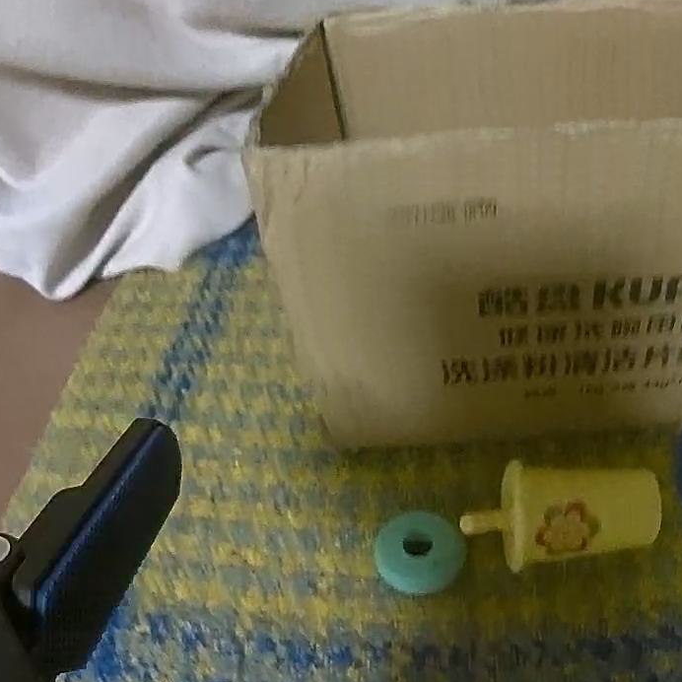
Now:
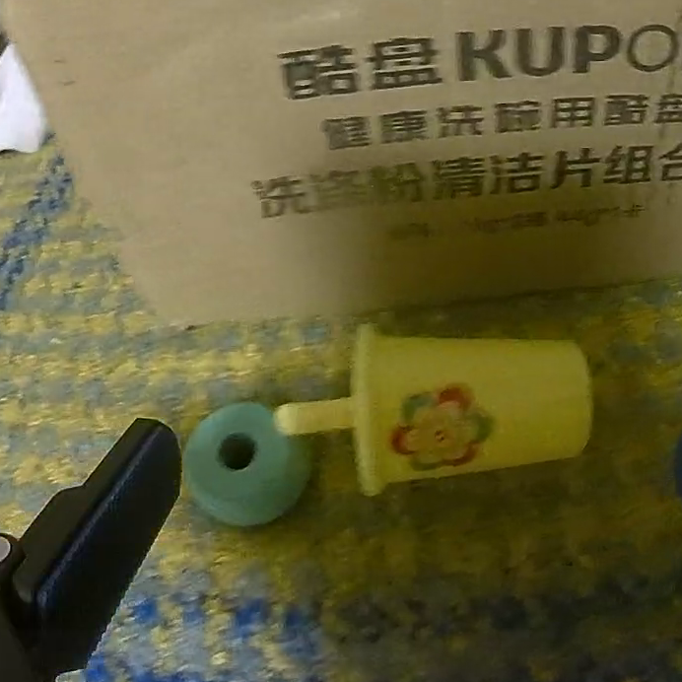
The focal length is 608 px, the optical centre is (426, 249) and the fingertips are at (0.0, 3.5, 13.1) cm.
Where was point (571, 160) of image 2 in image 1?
[656, 351]
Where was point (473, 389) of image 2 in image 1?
[587, 503]
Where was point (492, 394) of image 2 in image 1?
[599, 506]
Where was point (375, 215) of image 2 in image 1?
[521, 383]
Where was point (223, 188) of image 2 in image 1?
[415, 363]
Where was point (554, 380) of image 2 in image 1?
[638, 497]
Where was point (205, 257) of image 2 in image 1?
[389, 405]
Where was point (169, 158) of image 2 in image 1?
[380, 342]
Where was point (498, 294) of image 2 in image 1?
[594, 430]
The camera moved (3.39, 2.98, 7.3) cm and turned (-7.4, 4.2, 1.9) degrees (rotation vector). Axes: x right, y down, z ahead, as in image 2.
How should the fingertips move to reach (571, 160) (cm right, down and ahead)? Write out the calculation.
Same point in image 1: (656, 351)
Lens distortion: too large to triangulate
Depth by eye: about 15.0 cm
Right of the camera: about 3.7 cm
Down from the camera: about -2.3 cm
Offset = (right, down, depth) - fingertips = (3.7, -2.3, 15.0) - (0.0, 3.5, 13.1) = (3.7, -5.8, 1.9) cm
Is that point where the fingertips would close? no
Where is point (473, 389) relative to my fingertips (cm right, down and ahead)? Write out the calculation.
Same point in image 1: (587, 503)
Lens distortion: too large to triangulate
Depth by eye: about 13.7 cm
Right of the camera = (x - centre x) * depth / focal length = (473 - 426) * 13.7 / 608 = 1.1 cm
Down from the camera = (y - centre y) * depth / focal length = (389 - 249) * 13.7 / 608 = 3.2 cm
Offset = (right, down, depth) - fingertips = (1.1, 3.2, 13.7) - (0.0, 3.5, 13.1) = (1.1, -0.3, 0.6) cm
Is that point where the fingertips would close? maybe
